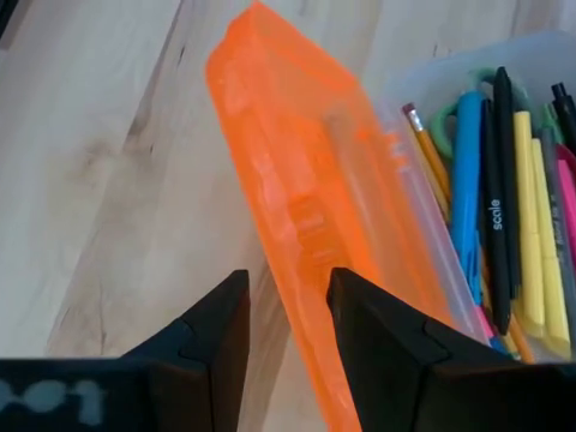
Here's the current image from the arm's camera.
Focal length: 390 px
The spot at pixel [155, 346] sits 2.5 in from the camera.
The photo places the school supplies @ [509, 205] at a depth of 9.1 in.
The spot at pixel [495, 58] appears at a camera distance of 10.1 in.
Measured from the camera, the farther of the spot at pixel [118, 298] and the spot at pixel [414, 25] is the spot at pixel [414, 25].
In this image, the depth of the spot at pixel [203, 262] is roughly 8.9 in.
The spot at pixel [496, 340] appears at a camera distance of 8.7 in.
